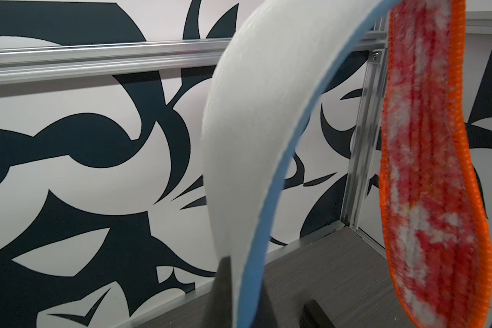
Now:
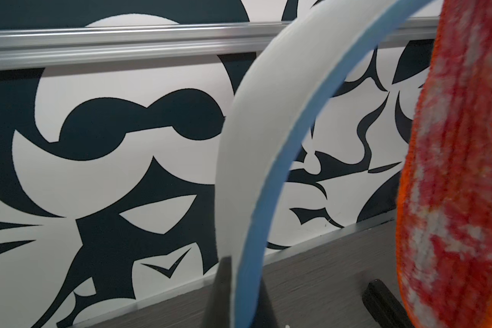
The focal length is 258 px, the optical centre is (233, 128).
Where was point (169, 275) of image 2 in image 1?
[86, 323]
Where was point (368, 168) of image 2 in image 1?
[303, 181]
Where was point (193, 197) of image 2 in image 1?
[106, 230]
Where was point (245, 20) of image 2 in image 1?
[141, 40]
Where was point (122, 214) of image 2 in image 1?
[16, 259]
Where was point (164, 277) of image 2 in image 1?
[80, 326]
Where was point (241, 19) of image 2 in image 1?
[135, 39]
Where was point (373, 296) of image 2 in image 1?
[307, 318]
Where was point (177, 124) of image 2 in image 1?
[75, 152]
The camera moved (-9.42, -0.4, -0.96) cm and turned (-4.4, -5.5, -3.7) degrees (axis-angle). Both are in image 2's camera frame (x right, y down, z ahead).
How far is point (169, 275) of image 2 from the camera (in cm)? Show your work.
In image 1: (86, 323)
Lens distortion: small, but non-square pixels can throw off triangulation
Depth ≈ 46.3 cm
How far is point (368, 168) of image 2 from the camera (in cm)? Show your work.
In image 1: (303, 181)
Lens distortion: small
With the camera's turn undone = (303, 181) rotated by (4.4, 5.5, 3.7) degrees = (326, 167)
Disparity in x = 326 - 368 = -42 px
Pixels from centre = 326 - 233 = 93 px
Depth = (focal length * move right - pixels from centre * move ahead) / disparity = (258 * (-9.42) - 93 * (-0.96)) / (-42) = (-2430.36 - (-89.28)) / (-42) = -2341.08 / (-42) = 55.7 cm
